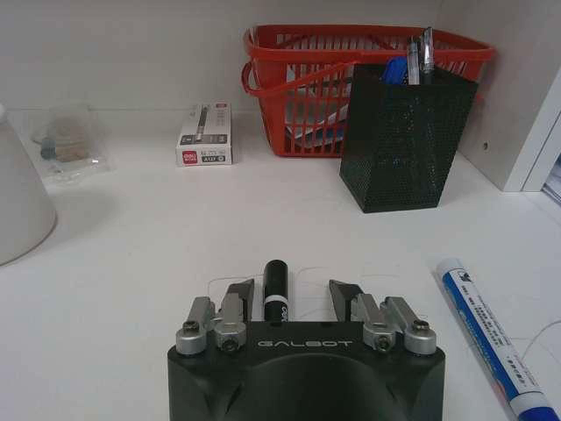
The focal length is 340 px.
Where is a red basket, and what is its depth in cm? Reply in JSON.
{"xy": [351, 79], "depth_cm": 29.3}
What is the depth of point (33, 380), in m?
0.18
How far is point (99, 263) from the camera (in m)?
0.25
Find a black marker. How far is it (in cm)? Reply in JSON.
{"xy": [274, 289], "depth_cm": 20.9}
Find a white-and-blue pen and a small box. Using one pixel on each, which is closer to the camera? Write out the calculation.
White-and-blue pen: pixel (490, 341), depth ≈ 18.2 cm
Small box: pixel (205, 136), depth ≈ 37.7 cm
Comparison: 18.2 < 37.7
Closer: white-and-blue pen
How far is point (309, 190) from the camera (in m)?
0.33
